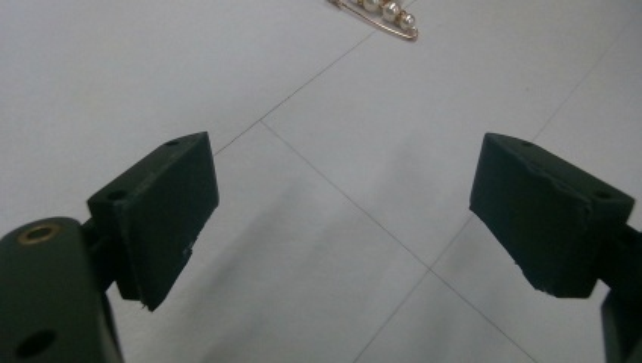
So how far away from us is the spot at <535, 170> in this picture?
(A) 24 mm
(B) 71 mm
(C) 41 mm
(D) 14 mm
(B) 71 mm
What's the distance from my viewpoint to the spot at <226, 248>?
(A) 200 mm
(B) 330 mm
(C) 73 mm
(D) 121 mm
(D) 121 mm
What's the as-the-crow-flies distance from the spot at <50, 164> to the spot at <226, 248>?
(A) 86 mm
(B) 57 mm
(C) 39 mm
(D) 26 mm
(A) 86 mm
Please determine whether the spot at <512, 70> is closer to the camera than the spot at <8, 229>.
(A) No
(B) Yes
(A) No
Camera-to-spot at <50, 164> range?
(A) 136 mm
(B) 236 mm
(C) 78 mm
(D) 45 mm
(A) 136 mm
What's the range from the camera to the spot at <202, 248>?
(A) 82 mm
(B) 55 mm
(C) 121 mm
(C) 121 mm
Range to the spot at <347, 214>?
(A) 64 mm
(B) 252 mm
(C) 128 mm
(D) 500 mm
(C) 128 mm
